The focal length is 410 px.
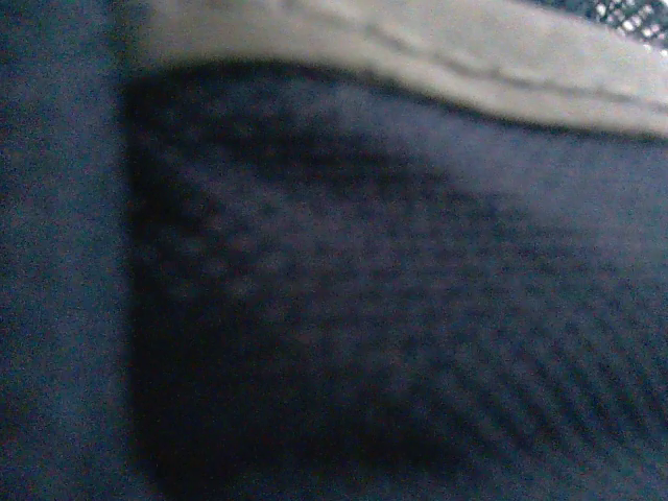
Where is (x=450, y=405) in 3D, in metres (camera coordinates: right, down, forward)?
(0.025, 0.031, 0.083)

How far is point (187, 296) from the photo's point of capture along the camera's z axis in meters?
0.081

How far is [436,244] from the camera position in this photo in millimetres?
92

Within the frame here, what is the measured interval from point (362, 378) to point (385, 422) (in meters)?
0.010

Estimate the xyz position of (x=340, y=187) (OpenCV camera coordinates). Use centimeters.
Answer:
(0.2, -1.5, 9.2)

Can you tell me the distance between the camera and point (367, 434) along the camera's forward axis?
0.267ft

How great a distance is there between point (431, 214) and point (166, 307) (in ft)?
0.200

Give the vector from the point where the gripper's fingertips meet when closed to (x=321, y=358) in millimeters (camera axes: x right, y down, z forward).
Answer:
(-2, -14, -15)

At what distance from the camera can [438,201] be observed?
9.5cm

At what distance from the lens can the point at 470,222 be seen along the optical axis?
0.095m

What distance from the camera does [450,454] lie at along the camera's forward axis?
0.083 metres

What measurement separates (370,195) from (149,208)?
0.048 metres

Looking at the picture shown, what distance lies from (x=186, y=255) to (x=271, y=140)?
31mm

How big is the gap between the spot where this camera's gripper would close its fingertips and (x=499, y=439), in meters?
0.037

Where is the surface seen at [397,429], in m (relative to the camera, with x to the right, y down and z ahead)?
(0.014, 0.036, 0.082)

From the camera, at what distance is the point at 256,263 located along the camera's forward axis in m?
0.082

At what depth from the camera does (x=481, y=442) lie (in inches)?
3.30

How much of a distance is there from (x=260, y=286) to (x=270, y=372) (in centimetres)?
1.7

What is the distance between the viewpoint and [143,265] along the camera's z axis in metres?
0.083

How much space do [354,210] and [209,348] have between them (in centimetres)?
4.2

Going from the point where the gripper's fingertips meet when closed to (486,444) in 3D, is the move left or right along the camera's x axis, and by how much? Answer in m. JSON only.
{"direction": "right", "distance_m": 0.032}
